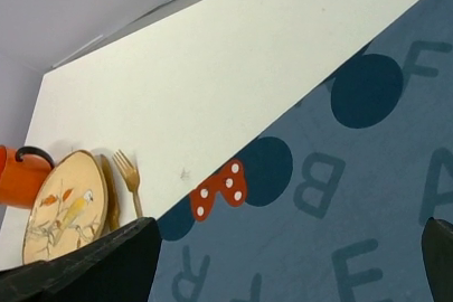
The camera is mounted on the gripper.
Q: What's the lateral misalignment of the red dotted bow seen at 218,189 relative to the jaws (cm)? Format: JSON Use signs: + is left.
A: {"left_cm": 7.5}
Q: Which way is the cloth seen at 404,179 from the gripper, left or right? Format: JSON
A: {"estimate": "right"}
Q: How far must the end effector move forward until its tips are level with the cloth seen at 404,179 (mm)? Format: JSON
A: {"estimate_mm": 138}
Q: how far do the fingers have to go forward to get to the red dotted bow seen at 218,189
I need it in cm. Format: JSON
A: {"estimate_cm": 20.6}
